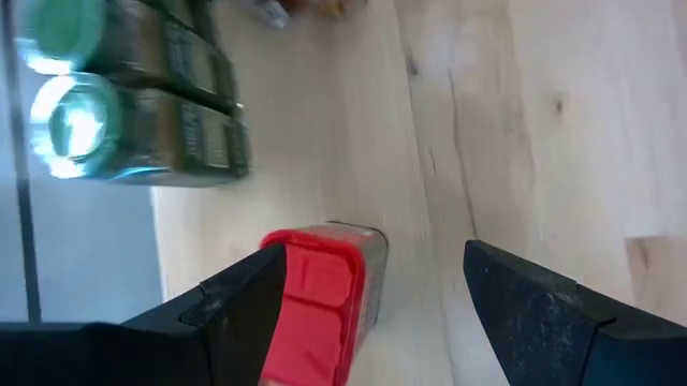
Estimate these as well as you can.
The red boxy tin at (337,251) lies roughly 2.8 centimeters from the fingertips.
